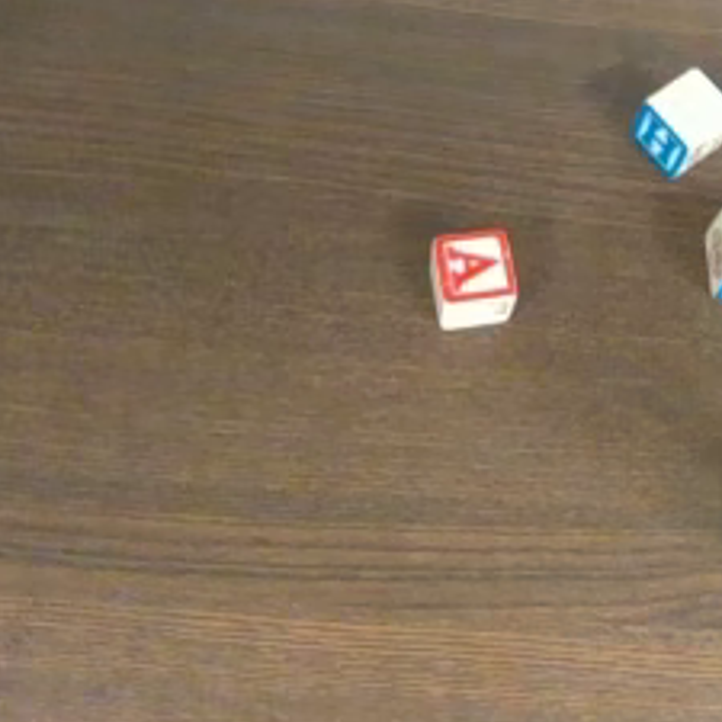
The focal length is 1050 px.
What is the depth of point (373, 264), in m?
0.45
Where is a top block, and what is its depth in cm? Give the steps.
Pixel: (691, 117)
Edges: (649, 152), (720, 91)
Span in pixels = sqrt((720 - 649)**2 + (152 - 91)**2) = 94 px
Real span ~ 4.0 cm
Depth = focal length * real span / span in pixels = 1050 * 4.0 / 94 = 44.7 cm
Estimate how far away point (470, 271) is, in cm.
41.7
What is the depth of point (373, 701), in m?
0.38
